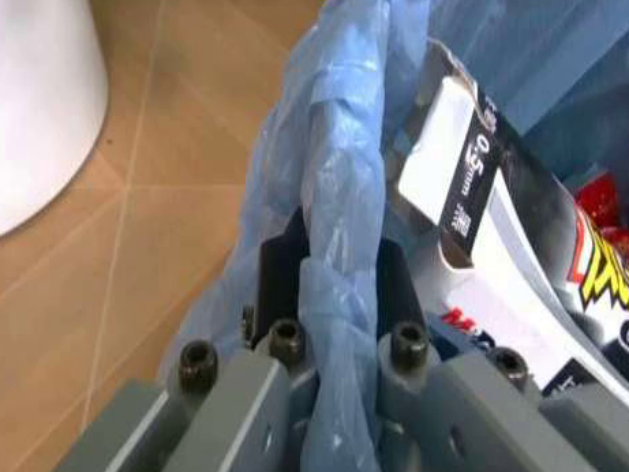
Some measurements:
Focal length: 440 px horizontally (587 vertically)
Estimate how far from the lens point x=577, y=258 is.
12.8 centimetres
Tell me: point x=586, y=373 or point x=131, y=448, which is nearer the camera?
point x=131, y=448
depth of point x=68, y=40
48.2 centimetres
I need the actual distance from point x=44, y=161 to point x=577, y=258, not the on-screen one.
53.7 centimetres
If you measured from the camera, would point x=137, y=459 or point x=44, y=161 be closer?
point x=137, y=459
Checking: how far is point x=14, y=404 from my camera right now?
42.8 centimetres
